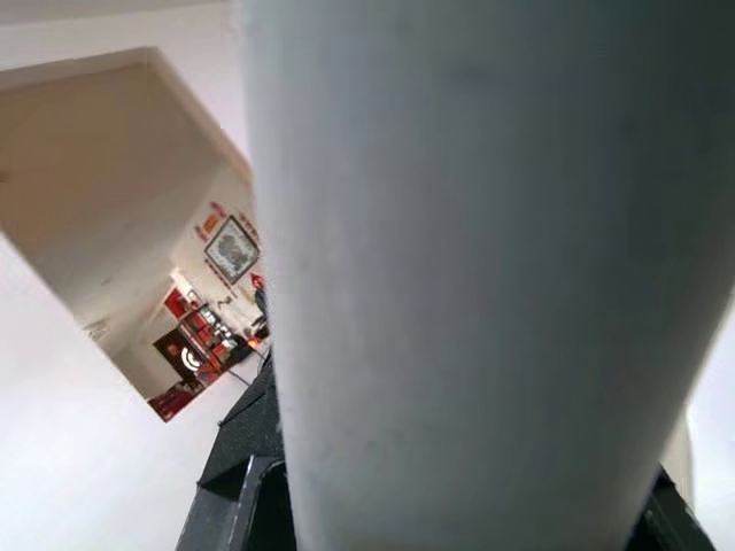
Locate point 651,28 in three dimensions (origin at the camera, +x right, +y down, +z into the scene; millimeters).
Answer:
(27, -23, 43)

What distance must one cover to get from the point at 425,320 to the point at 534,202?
1.6 centimetres

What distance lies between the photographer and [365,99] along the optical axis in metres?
0.04

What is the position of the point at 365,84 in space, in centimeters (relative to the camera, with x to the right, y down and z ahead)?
(0.0, -1.7, 4.3)

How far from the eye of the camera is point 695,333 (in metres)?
0.05

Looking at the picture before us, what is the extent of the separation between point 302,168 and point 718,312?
0.05 metres

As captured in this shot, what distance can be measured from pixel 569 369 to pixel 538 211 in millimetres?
18

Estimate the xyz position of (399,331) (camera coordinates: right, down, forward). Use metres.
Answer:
(0.003, 0.006, 0.049)

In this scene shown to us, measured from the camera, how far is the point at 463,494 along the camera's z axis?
0.176 feet

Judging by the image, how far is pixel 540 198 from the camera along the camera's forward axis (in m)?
0.04

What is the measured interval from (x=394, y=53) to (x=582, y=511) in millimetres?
55

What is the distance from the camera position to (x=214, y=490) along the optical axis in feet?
0.20

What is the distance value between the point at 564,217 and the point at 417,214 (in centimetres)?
1.5

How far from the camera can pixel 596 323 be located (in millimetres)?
49

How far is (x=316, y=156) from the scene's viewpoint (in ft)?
0.15

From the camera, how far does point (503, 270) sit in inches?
1.85

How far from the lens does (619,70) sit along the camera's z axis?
0.04 metres

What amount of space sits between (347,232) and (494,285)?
1.6 cm
